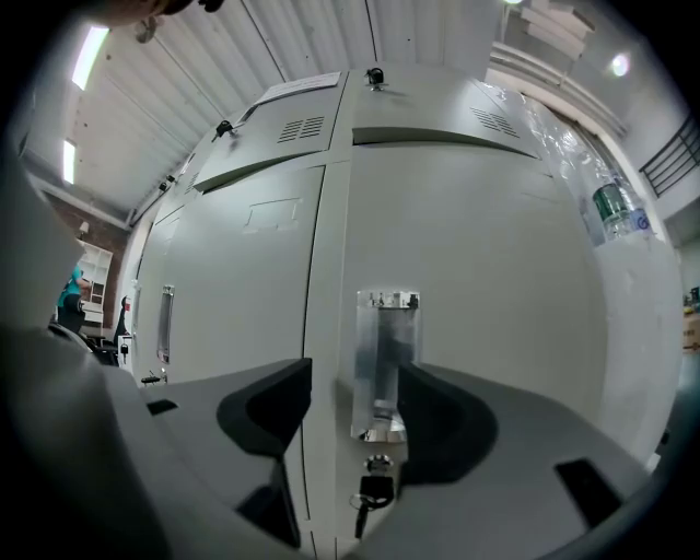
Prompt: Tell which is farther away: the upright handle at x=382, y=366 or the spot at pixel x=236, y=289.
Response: Probably the spot at pixel x=236, y=289.

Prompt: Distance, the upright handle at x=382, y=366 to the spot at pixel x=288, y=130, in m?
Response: ~0.338 m

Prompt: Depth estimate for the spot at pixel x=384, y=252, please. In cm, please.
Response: Somewhere near 12.6 cm.

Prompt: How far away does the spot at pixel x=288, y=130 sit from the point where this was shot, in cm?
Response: Around 20.1 cm.

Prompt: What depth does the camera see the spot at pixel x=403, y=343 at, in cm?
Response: About 10.6 cm from the camera.

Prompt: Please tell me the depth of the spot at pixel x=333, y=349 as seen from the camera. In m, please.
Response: The depth is 0.116 m.

